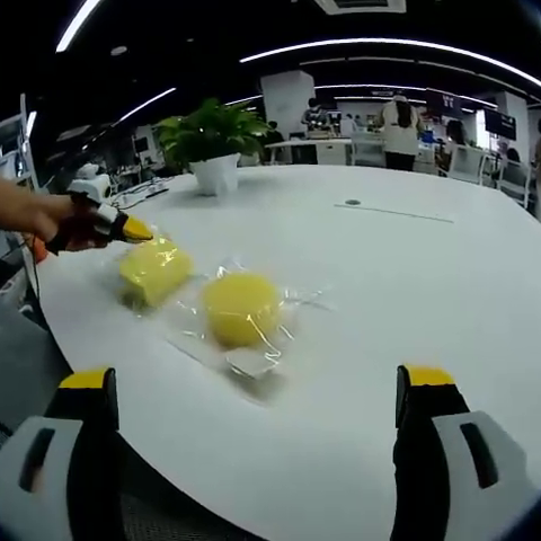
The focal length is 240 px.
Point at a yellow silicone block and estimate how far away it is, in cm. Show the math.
Location: (244, 299)
Edges: (208, 315), (280, 303)
Apparent size = √((280 - 208)² + (315 - 303)²) = 73 px
Actual size ≈ 7.1 cm
Distance from the camera = focal length × actual size / apparent size = 240 × 7.1 / 73 = 23.3 cm
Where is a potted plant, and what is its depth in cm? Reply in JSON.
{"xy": [205, 141], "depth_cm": 65.5}
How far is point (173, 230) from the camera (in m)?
0.55
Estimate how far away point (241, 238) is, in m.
0.44
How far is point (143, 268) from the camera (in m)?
0.31
